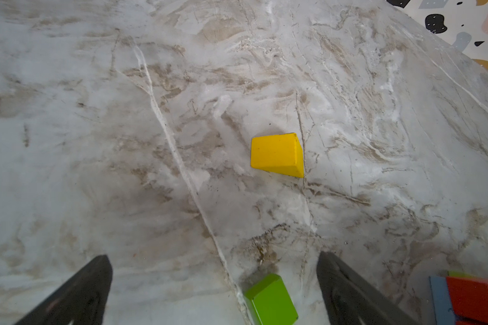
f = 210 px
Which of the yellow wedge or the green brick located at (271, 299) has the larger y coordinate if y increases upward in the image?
the yellow wedge

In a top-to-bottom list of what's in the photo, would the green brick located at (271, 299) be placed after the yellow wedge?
yes

